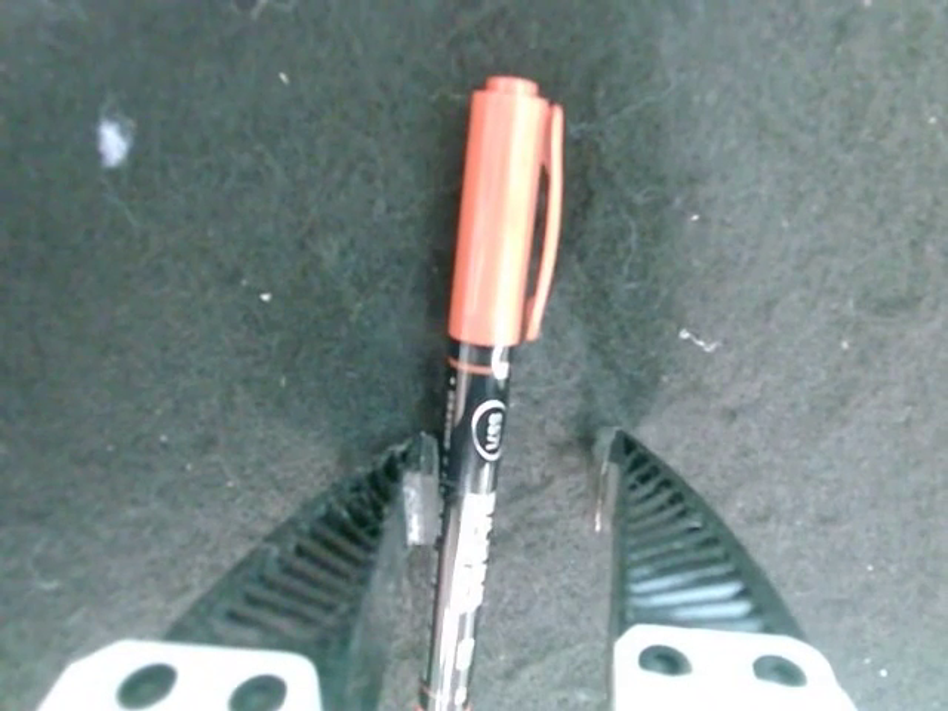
In the real world, how long is the red cap (meters)?
=> 0.043
